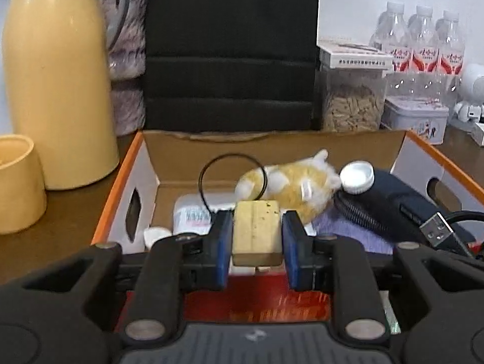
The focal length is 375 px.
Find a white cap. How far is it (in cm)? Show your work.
Location: (357, 176)
Opposite edges: (340, 181), (373, 174)
Apparent size = sqrt((373 - 340)^2 + (181 - 174)^2) = 34 px
Actual size ≈ 2.9 cm
Distance = focal length * actual size / apparent size = 375 * 2.9 / 34 = 32.0 cm
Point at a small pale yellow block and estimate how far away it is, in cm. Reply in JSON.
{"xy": [256, 231], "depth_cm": 13.1}
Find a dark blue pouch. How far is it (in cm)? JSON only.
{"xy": [402, 201], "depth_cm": 28.3}
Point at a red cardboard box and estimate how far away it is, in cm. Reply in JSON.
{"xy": [447, 165], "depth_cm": 35.8}
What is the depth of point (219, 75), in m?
0.549
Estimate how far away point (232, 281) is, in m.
0.208
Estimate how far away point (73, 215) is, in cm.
36.6
